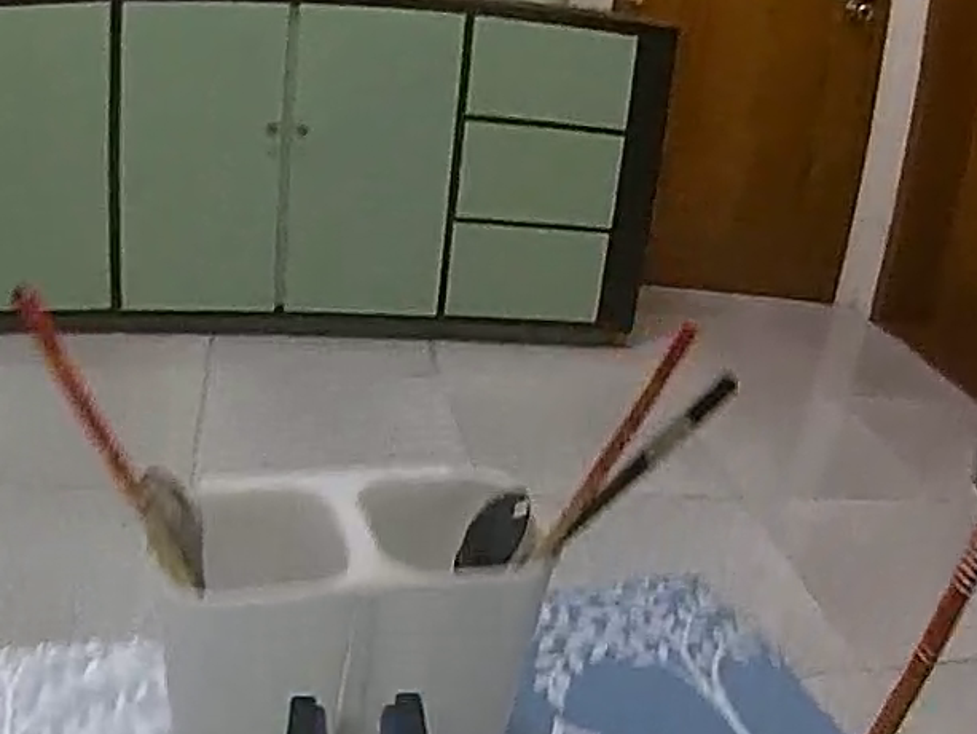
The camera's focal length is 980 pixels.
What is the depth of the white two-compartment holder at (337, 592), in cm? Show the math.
Real size ~ 13.9 cm
Edge pixels: (165, 647), (537, 615)
Size in pixels = sqrt((537 - 165)**2 + (647 - 615)**2) = 373 px
Distance = focal length * real size / size in pixels = 980 * 13.9 / 373 = 36.5 cm
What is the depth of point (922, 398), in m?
2.220
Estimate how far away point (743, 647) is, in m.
0.508
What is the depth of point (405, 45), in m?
1.900
